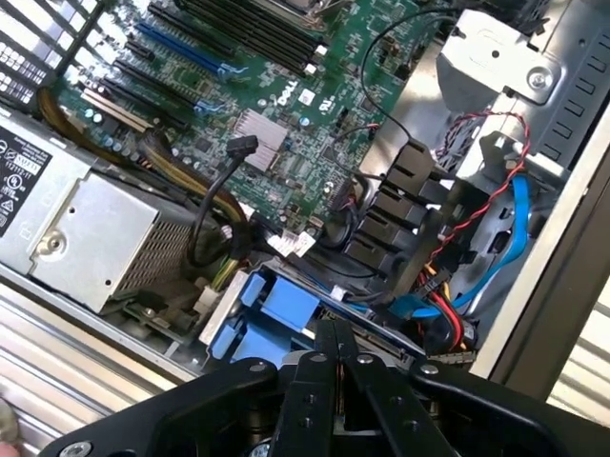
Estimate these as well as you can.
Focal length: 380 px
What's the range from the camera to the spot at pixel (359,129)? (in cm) 35.5
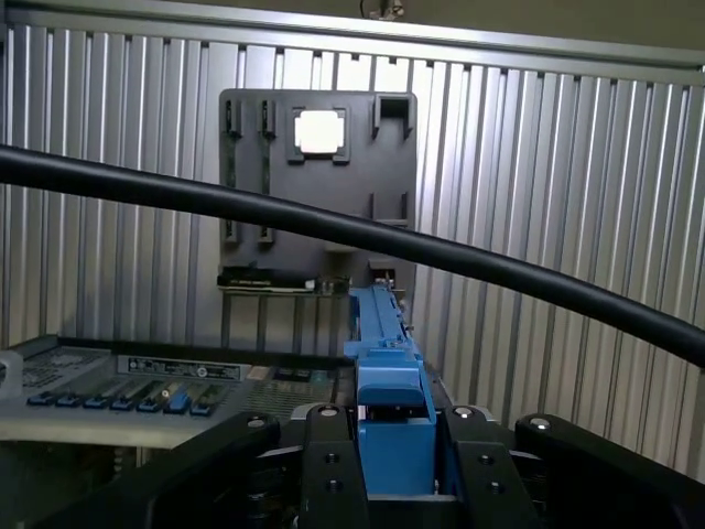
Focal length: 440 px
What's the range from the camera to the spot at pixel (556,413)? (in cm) 48.8
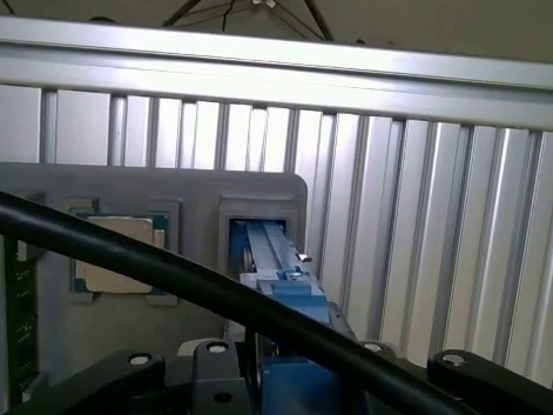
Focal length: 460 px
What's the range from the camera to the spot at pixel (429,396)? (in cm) 8.2
